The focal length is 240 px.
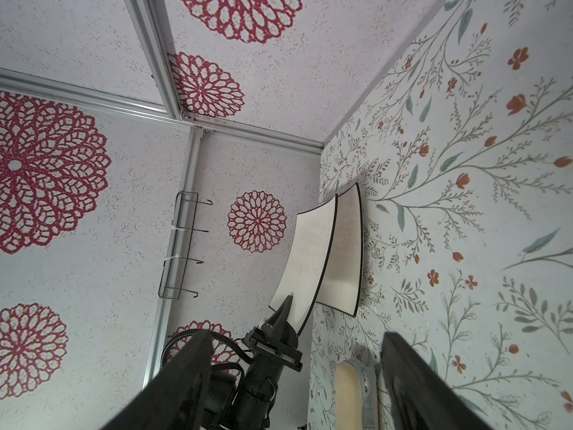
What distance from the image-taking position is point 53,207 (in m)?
0.590

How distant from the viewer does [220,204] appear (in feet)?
2.243

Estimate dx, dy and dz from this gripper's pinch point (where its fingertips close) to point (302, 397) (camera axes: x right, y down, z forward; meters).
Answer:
(0.040, 0.402, 0.548)

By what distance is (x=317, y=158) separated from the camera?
2.562 ft

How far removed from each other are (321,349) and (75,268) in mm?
592

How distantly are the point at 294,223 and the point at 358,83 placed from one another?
386 mm

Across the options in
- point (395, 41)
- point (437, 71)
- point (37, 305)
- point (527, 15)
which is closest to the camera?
point (527, 15)

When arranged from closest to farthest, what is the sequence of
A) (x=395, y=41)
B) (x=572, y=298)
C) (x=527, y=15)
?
(x=572, y=298)
(x=527, y=15)
(x=395, y=41)

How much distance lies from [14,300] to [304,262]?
627mm

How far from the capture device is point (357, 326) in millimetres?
412

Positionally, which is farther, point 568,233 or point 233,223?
point 233,223

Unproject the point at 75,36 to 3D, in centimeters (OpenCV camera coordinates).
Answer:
(-40.7, -32.3, 47.5)

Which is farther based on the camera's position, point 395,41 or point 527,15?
point 395,41

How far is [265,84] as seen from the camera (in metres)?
0.541

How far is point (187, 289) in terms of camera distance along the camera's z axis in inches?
24.65

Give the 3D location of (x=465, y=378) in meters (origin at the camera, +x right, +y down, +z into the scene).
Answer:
(0.169, 0.143, 0.220)

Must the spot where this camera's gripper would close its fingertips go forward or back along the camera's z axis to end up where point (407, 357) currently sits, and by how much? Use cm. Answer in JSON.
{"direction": "back", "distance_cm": 2.0}

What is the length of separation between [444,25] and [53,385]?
36.53 inches

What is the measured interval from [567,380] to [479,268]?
0.085m

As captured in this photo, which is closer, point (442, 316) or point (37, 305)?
point (442, 316)

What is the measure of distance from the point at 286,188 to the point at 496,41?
1.846ft

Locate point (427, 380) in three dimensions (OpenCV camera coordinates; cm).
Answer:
(4.0, 4.4, 6.7)

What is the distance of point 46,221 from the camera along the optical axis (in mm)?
583

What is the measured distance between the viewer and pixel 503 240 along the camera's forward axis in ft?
0.657

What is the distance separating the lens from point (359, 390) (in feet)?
1.074

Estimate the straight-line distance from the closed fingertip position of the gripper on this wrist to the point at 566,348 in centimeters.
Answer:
19.9

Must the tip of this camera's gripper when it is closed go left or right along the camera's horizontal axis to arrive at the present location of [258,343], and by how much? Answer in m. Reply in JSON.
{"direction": "left", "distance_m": 0.051}
